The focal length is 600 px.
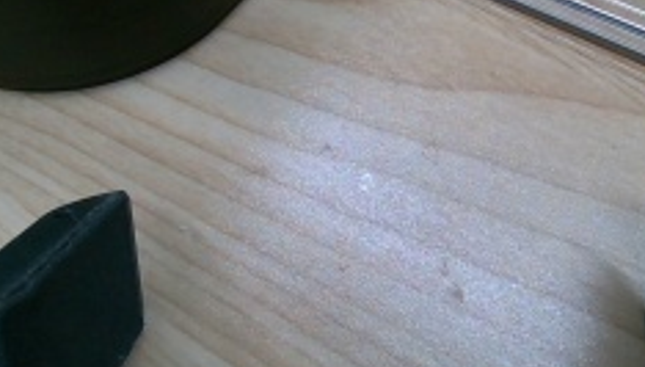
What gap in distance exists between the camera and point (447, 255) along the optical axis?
0.109m

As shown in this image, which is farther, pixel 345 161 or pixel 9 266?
pixel 345 161

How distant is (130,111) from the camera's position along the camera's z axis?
0.412 feet

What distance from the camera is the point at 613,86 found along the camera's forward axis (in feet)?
0.413

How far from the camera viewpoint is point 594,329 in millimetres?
102

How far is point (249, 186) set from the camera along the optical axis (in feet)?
0.383

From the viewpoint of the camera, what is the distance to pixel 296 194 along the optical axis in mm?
116

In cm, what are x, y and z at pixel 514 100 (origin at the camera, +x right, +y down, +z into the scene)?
(4.0, -1.7, 12.5)

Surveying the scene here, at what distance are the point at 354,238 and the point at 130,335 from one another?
42 millimetres

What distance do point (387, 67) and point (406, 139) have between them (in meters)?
0.018

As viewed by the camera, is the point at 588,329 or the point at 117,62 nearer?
the point at 588,329

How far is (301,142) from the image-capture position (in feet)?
0.398

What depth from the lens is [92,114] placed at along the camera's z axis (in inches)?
4.94

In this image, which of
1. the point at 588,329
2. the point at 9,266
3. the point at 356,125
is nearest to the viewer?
the point at 9,266

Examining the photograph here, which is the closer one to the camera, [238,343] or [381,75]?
[238,343]

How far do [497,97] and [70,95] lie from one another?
3.53 inches

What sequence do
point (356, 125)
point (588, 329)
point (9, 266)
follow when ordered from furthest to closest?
point (356, 125) > point (588, 329) > point (9, 266)

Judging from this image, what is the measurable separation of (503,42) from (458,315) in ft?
0.207

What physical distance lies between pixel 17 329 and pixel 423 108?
0.283 feet

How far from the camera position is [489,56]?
0.130 m

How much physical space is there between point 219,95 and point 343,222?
3.9 cm

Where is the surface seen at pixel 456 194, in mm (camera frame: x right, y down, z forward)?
(26, 2, 115)

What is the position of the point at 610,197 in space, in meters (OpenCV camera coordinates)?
(0.056, 0.003, 0.114)
